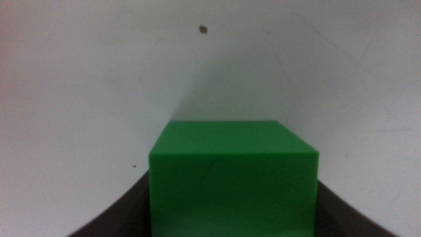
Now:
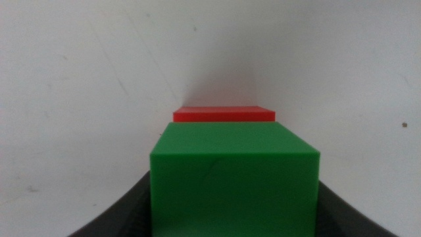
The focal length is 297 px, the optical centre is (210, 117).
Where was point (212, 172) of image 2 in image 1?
moved
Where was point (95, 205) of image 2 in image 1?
out of view
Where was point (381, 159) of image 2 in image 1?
[180, 80]
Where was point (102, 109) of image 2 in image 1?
out of view
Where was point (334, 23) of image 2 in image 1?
out of view
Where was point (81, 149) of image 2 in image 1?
out of view
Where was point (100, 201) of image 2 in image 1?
out of view
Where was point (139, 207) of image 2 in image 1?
on the gripper
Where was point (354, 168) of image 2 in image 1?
[142, 92]
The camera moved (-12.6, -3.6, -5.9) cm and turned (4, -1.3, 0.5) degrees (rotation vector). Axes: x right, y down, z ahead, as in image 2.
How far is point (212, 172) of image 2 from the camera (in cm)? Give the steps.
Same point in image 1: it moved, so can't triangulate
Estimated depth ~ 9.7 cm
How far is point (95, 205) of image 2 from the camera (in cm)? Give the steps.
Same point in image 1: out of view, so can't triangulate
Estimated depth ~ 19.8 cm
